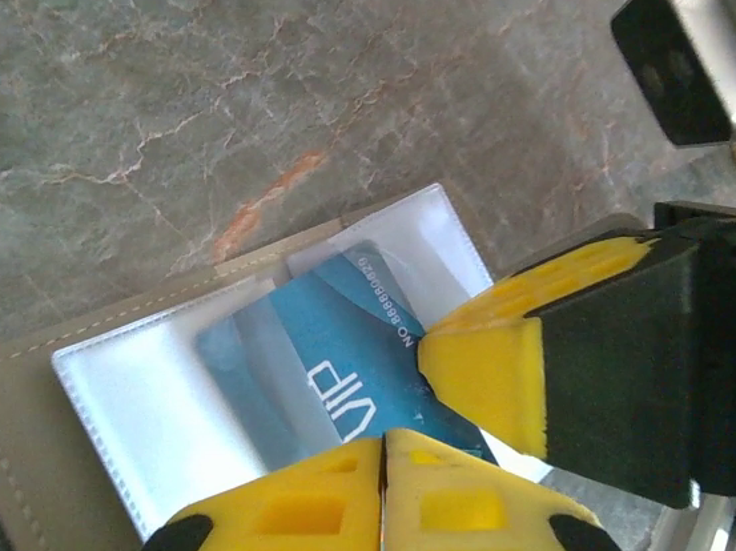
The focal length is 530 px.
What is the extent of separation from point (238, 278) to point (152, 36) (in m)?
0.071

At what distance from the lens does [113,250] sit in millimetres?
120

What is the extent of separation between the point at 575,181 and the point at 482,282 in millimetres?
125

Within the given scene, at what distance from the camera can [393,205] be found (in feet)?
0.539

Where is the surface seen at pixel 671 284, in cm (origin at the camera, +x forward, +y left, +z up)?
(10.7, -6.3, -0.2)

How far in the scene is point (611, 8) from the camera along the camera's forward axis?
1.296 feet

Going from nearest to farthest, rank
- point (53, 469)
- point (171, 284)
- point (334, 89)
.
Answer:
point (53, 469) < point (171, 284) < point (334, 89)

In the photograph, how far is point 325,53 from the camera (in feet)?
0.599

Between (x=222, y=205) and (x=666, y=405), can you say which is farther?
(x=222, y=205)

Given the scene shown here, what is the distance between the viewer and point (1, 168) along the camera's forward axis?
11.1 cm

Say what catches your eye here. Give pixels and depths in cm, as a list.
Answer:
- card holder [12,477]: 9.6 cm

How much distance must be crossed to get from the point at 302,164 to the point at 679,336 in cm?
11.1

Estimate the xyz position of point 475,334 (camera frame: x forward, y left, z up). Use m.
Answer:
(0.125, -0.026, -0.014)

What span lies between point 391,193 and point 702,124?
9.3cm

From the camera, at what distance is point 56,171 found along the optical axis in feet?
0.385

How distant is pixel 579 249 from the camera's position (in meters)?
0.151

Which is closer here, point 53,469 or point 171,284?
point 53,469

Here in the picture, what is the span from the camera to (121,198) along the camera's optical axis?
124 mm
